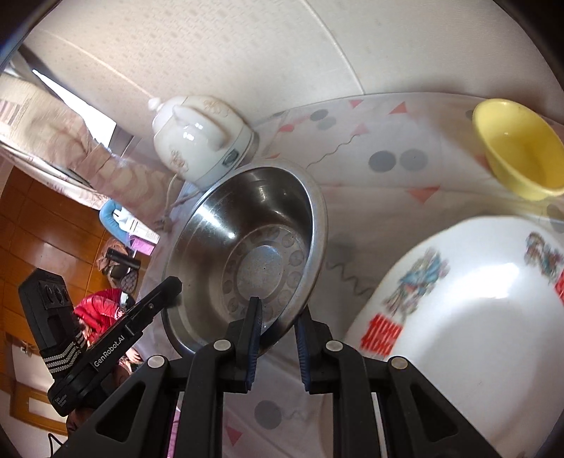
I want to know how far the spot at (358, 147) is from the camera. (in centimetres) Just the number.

21.9

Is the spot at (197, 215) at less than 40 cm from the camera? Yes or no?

Yes

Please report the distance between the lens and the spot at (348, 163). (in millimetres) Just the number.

219

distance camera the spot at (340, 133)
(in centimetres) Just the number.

24.4

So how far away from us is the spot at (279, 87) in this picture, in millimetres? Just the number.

294

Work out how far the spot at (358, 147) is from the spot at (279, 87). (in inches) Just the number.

7.6

